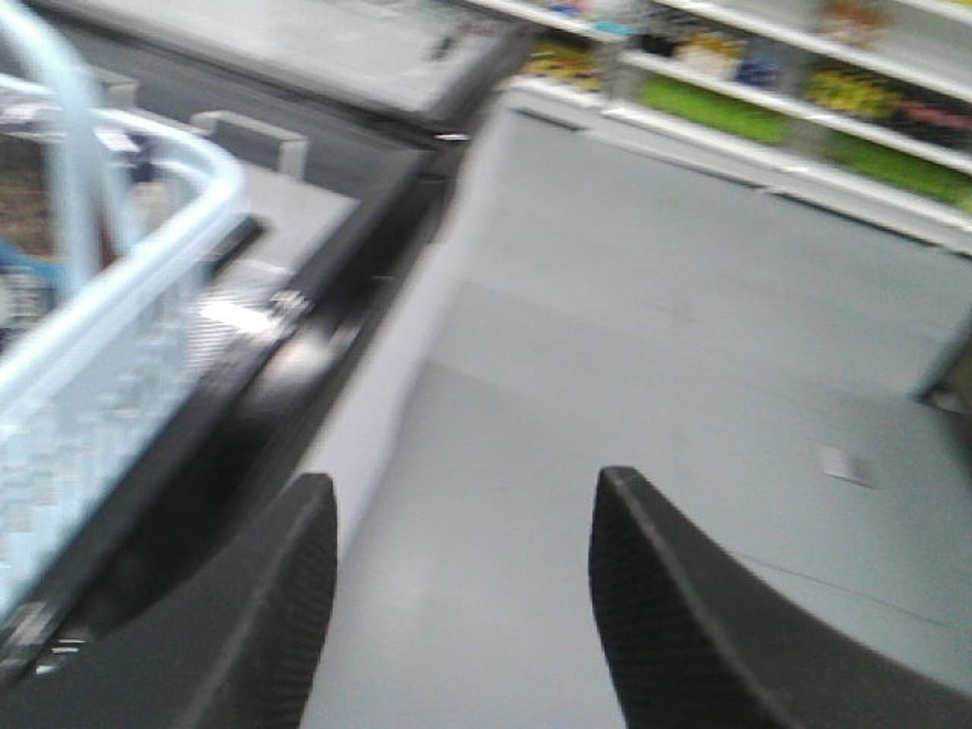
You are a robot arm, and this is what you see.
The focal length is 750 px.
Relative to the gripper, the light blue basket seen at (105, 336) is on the left.
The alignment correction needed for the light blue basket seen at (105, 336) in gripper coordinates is 14.8 cm to the left and 4.5 cm down.
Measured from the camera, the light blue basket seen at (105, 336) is 31.3 cm away.
